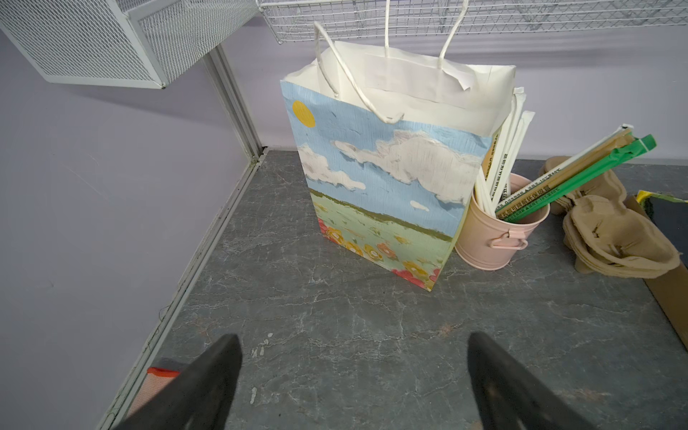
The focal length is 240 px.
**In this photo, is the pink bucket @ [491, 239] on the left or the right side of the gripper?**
right

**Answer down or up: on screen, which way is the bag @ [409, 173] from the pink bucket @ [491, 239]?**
up

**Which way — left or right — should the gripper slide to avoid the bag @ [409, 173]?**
left

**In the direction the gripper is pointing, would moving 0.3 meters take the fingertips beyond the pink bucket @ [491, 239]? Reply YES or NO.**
YES

